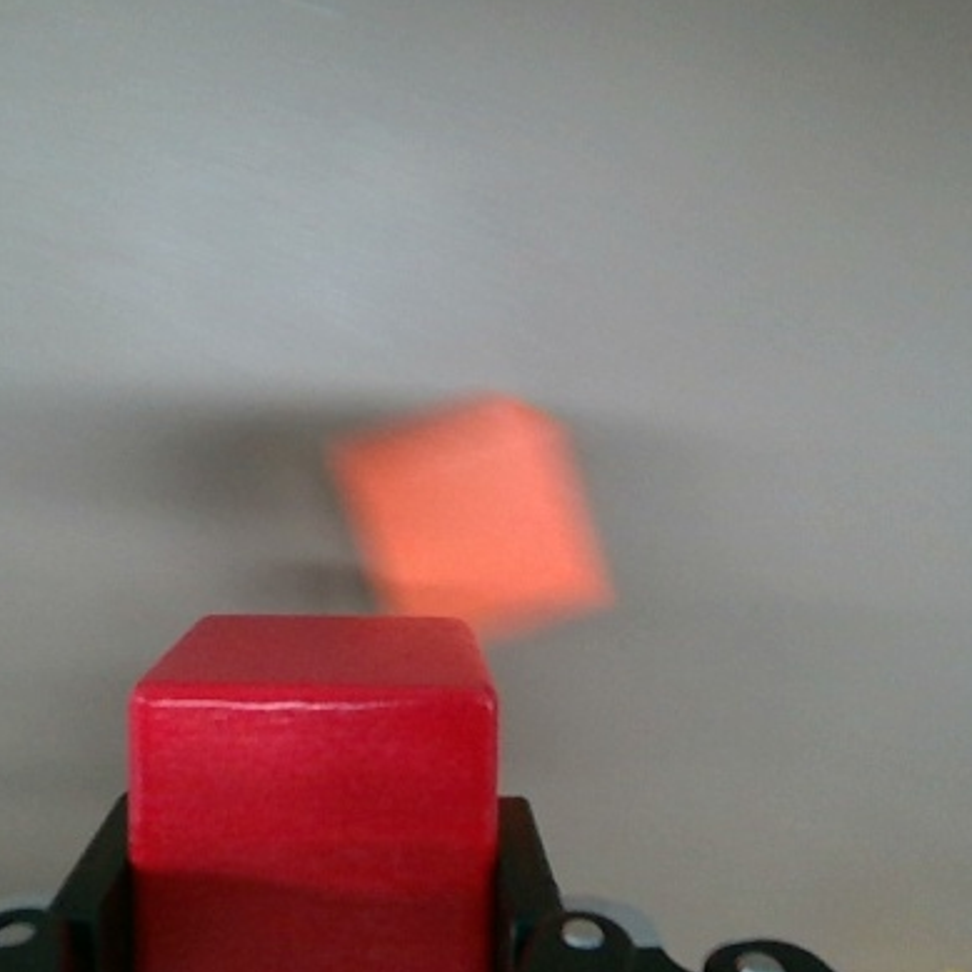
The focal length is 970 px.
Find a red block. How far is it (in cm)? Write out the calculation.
Pixel: (311, 750)
Edges: (131, 823), (495, 823)
Size in the image = 495 - 131 = 364 px
Actual size: about 4.9 cm
Distance = focal length * actual size / size in the image = 970 * 4.9 / 364 = 13.1 cm
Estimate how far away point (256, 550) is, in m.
0.277
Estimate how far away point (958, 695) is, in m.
0.306
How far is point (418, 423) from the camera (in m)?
0.276
